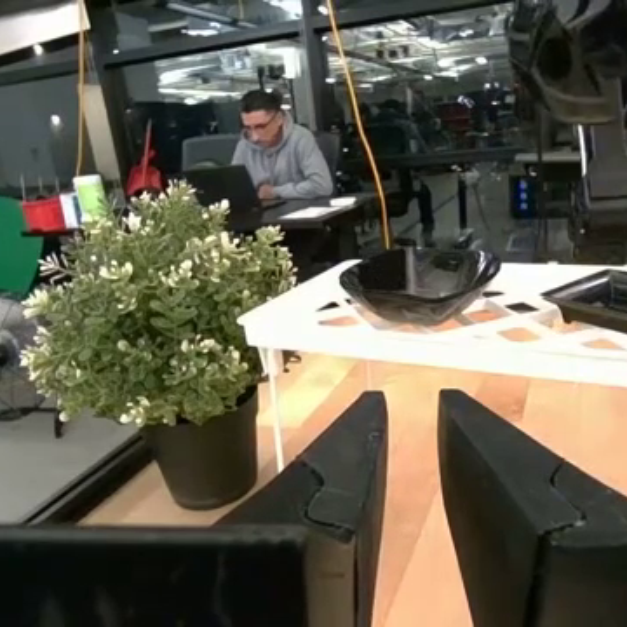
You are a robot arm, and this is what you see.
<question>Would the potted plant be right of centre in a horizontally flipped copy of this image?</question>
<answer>yes</answer>
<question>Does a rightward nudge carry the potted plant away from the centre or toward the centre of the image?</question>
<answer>toward the centre</answer>
